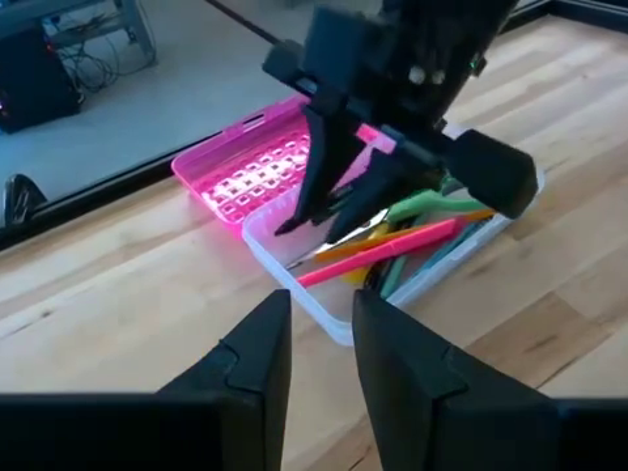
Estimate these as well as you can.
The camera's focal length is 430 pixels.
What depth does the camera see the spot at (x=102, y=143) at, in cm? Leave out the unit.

228.6

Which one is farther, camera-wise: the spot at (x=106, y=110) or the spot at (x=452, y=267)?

spot at (x=106, y=110)

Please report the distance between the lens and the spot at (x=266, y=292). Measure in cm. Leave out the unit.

33.2

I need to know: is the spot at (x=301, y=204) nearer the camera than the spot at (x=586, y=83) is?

yes

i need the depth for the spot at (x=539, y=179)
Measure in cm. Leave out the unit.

37.7

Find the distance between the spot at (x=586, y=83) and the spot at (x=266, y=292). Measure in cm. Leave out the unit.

43.8

